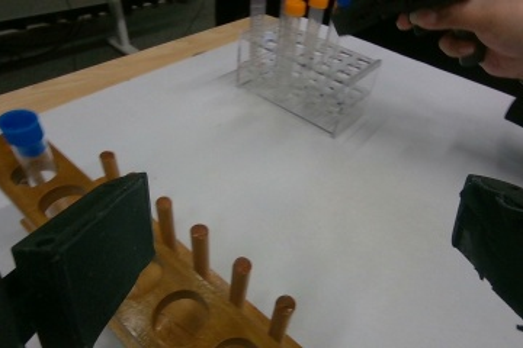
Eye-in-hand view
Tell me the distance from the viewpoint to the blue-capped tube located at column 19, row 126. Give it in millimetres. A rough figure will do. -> Roughly 148 millimeters.
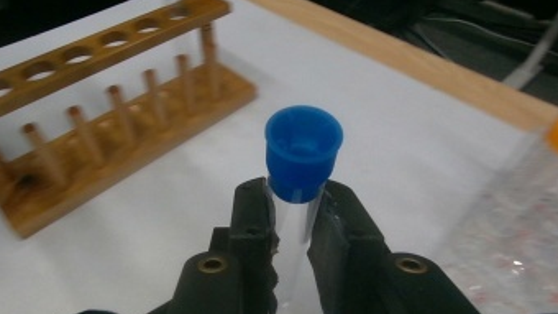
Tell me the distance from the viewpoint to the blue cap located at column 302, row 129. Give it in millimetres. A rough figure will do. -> Roughly 64 millimeters.
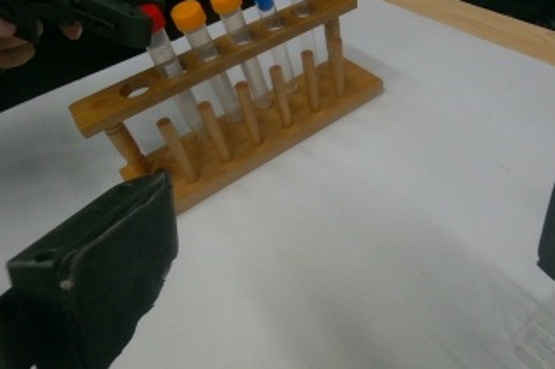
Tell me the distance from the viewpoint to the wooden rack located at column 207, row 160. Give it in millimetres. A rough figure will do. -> Roughly 307 millimeters.
